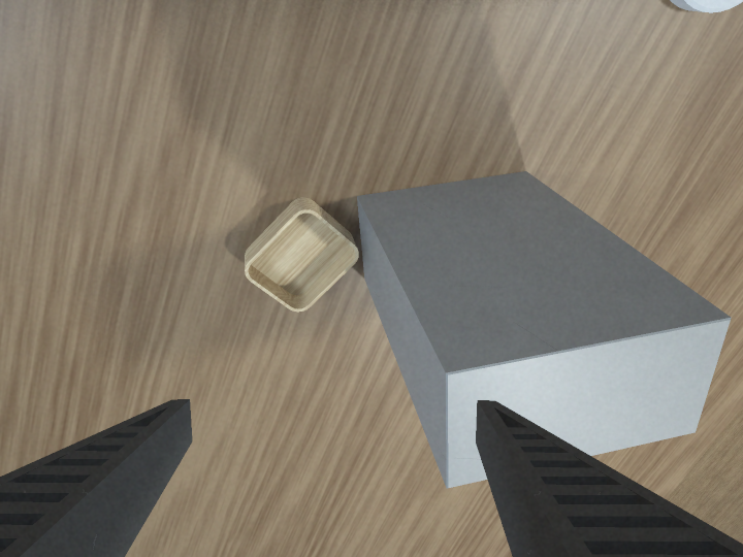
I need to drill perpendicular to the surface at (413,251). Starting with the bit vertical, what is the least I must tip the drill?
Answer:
90°
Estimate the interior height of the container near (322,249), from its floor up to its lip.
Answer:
2.3 centimetres
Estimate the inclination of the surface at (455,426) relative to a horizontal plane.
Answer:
0°
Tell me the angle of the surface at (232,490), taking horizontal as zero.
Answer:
0°
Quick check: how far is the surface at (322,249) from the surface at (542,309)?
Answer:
22.1 centimetres
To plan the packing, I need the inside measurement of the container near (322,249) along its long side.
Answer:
7.2 centimetres
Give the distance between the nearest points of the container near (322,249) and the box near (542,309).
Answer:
0.6 centimetres
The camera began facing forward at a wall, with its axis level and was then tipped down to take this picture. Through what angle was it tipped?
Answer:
59°
